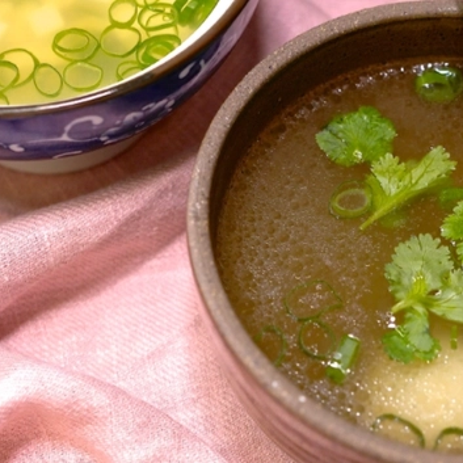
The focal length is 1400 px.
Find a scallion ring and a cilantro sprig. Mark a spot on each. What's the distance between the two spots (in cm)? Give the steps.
Scallion ring: at (400, 422), depth ≈ 31.6 cm
Cilantro sprig: at (436, 297), depth ≈ 33.0 cm
Offset across the image ≈ 2.9 cm
Depth offset = 33.0 − 31.6 = 1.4 cm
Straight-line distance = √(offset across the image² + depth offset²) = √(2.9² + 1.4²) = 3.2 cm
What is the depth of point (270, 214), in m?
0.346
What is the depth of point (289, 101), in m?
0.358
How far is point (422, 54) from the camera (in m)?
0.367
